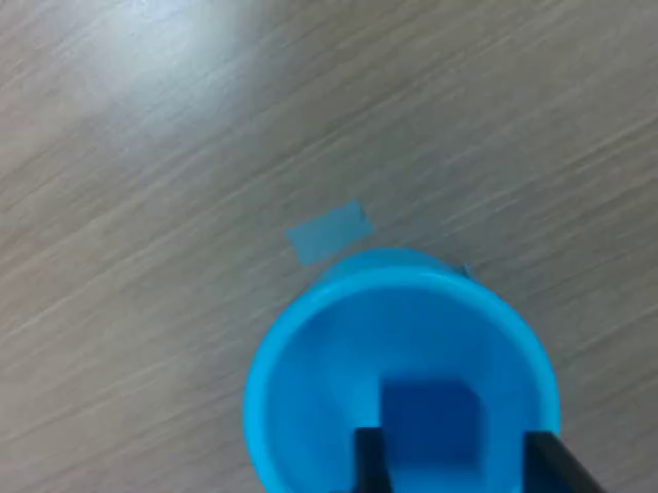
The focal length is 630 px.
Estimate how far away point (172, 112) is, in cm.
25.5
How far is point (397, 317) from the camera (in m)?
0.26
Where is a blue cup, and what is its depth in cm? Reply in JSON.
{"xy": [396, 344], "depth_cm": 26.5}
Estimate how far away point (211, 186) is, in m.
0.26
